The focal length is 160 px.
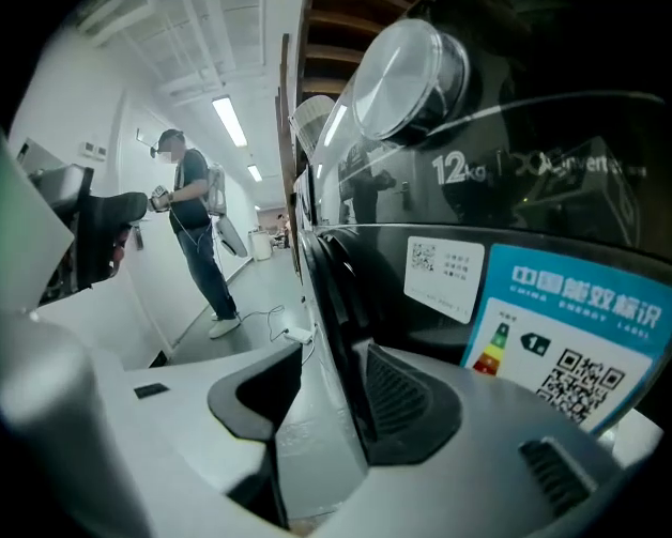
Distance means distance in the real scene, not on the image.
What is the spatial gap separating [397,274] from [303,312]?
1401 mm

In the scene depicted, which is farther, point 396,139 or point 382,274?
point 382,274

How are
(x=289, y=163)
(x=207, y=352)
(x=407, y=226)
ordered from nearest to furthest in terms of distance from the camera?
(x=407, y=226), (x=207, y=352), (x=289, y=163)

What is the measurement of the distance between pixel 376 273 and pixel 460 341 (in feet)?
0.24

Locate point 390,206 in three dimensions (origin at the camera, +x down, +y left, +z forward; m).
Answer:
(-0.037, -0.032, 0.089)

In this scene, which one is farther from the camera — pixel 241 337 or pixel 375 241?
pixel 241 337

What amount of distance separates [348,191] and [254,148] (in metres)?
3.76

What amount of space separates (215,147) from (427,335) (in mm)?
3691

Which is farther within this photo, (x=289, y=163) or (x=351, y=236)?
(x=289, y=163)

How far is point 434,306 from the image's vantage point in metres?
0.07

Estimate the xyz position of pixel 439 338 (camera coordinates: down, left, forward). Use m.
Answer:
(0.035, -0.052, 0.070)

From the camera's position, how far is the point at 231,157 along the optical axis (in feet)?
8.53

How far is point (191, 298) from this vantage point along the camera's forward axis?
1.46 meters

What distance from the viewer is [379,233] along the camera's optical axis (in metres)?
0.11

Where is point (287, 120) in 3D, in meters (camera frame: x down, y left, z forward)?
(-1.655, 0.547, 1.381)

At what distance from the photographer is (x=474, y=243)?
48 millimetres

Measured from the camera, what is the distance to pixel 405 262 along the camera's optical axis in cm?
8.7

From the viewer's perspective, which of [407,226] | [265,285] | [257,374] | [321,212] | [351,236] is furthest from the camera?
[265,285]

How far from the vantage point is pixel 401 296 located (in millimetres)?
95

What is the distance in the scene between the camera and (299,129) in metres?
0.89

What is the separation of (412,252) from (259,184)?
479.8cm

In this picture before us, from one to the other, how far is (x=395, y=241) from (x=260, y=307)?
1778 mm

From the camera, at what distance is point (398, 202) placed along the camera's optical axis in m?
0.08
